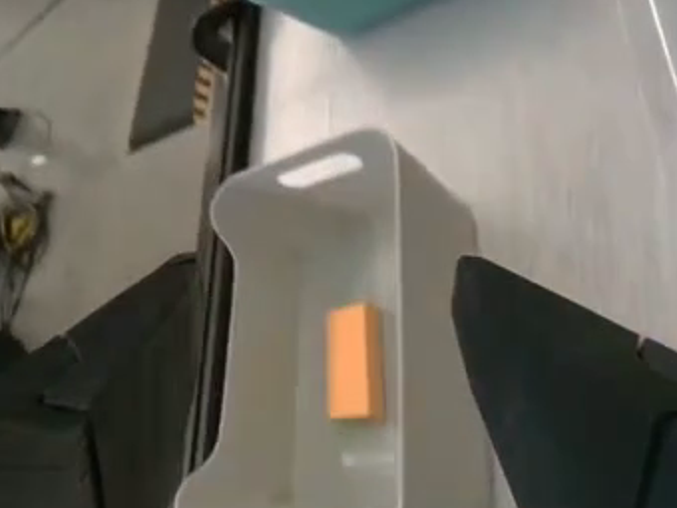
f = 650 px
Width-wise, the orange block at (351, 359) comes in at 33 millimeters.
